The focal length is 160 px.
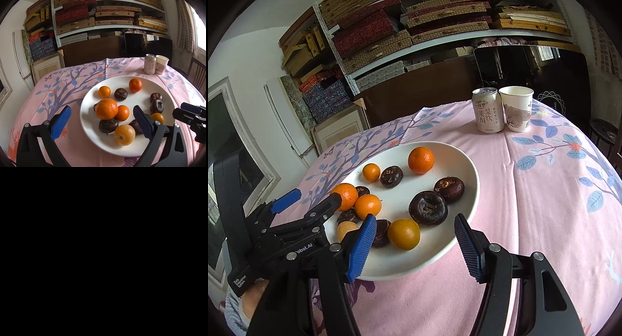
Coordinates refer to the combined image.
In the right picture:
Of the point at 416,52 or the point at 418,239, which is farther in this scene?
the point at 416,52

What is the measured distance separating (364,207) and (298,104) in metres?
1.60

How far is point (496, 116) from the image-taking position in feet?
0.90

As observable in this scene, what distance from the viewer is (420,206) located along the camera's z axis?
0.597ft

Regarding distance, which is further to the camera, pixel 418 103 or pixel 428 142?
pixel 418 103

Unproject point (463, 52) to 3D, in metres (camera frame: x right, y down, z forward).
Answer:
(0.328, -0.848, 0.811)

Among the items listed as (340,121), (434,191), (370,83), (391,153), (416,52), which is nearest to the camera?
(434,191)

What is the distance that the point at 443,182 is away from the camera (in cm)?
21.0

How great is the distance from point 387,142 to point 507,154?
31.6 cm

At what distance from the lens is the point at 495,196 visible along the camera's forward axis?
19.3 cm

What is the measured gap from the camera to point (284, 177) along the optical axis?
1018mm

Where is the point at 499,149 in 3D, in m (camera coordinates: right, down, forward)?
(0.150, -0.050, 0.257)

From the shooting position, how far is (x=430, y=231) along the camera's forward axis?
0.18 m

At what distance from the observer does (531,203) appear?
0.16 metres

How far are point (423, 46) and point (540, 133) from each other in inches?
38.13

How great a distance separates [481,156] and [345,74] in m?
1.22

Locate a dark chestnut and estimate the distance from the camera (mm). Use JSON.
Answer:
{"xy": [427, 207], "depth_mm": 181}

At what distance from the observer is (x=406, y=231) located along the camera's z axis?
0.16m
